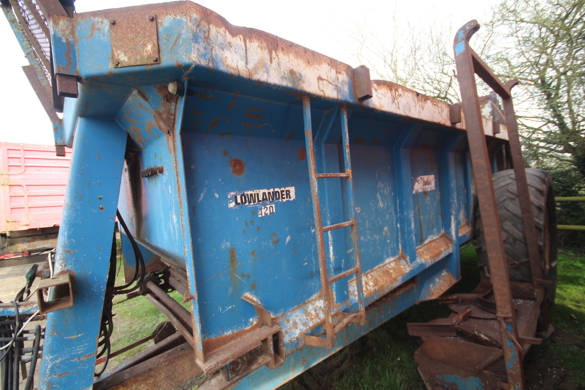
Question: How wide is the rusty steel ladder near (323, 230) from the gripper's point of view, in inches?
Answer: That'd be about 9.7 in.

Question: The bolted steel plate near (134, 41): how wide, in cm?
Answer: Around 23.2 cm across.

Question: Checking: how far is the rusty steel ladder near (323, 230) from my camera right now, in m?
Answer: Roughly 1.962 m from the viewpoint.

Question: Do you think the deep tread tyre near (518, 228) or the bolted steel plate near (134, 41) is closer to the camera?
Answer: the bolted steel plate

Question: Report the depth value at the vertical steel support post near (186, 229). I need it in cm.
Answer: Around 176.7 cm.

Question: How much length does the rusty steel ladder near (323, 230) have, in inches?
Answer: Maybe 60.8 in.

